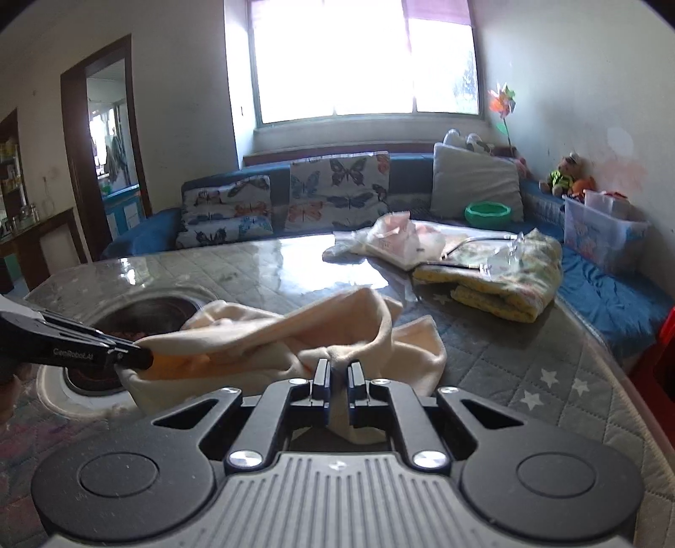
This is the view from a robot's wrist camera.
Prompt: Tell me which of point (x=217, y=230) and point (x=155, y=197) is more distant from the lens.
Response: Point (x=155, y=197)

Prompt: Tell me which of point (x=226, y=157) and point (x=279, y=138) is more distant from the lens.
Response: Point (x=279, y=138)

Prompt: Tell me which of point (x=482, y=84) and point (x=418, y=185) is more distant from the lens.
Response: Point (x=482, y=84)

Prompt: Quick one: depth of point (x=453, y=409)? Use m.
Response: 0.07 metres

Prompt: how far between point (x=279, y=138) and point (x=226, y=157)
Use m.
Response: 0.65 metres

Prompt: How far is point (x=418, y=185) located from point (x=482, y=84)? Use m.
Response: 1.52 metres

